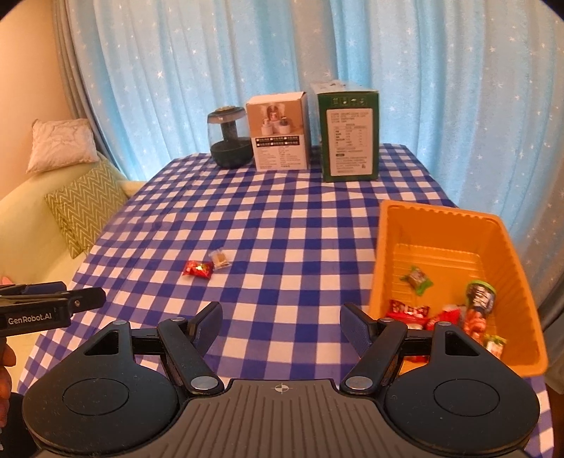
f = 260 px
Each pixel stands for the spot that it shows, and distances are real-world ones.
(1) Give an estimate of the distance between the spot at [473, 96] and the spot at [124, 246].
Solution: 1.014m
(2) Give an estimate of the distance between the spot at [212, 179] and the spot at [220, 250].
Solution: 0.296m
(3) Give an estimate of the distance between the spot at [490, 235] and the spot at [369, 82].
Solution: 0.588m
